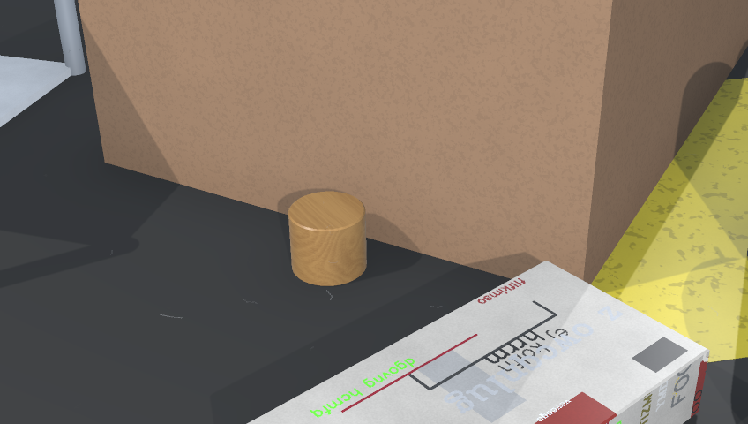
Query: Tell me the distance between the camera and the cylinder at column 327, row 238. A rough figure will do.
Result: Looks like 50 centimetres.
Query: whether point column 213, row 53 is farther from the viewer than point column 586, row 287
(Y/N)
Result: Y.
Query: What's the distance to point column 624, row 21 from the camera position? A rough figure will do.
Result: Depth: 45 centimetres.
Query: From the camera's point of view, is point column 86, row 61 more than 200 centimetres away? (Y/N)
Result: N.
Query: Depth of point column 322, row 207 from the viewer? A rough figure will do.
Result: I'd say 52 centimetres.
Query: Give me the range from the camera to point column 438, row 172. A rough figure will do.
Result: 51 centimetres from the camera.
